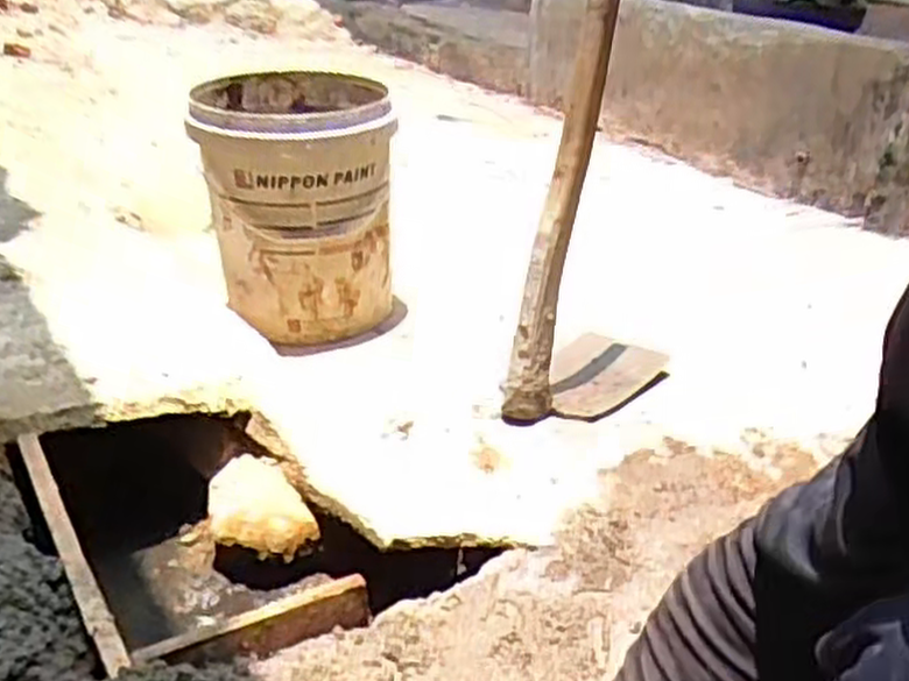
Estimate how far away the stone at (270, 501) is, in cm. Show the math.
Edge pixels: (208, 525), (319, 525)
Real size: about 13.7 cm
Size in pixels = 319 - 208 = 111 px
Focal length: about 900 px
Distance = focal length * real size / size in pixels = 900 * 13.7 / 111 = 111.1 cm
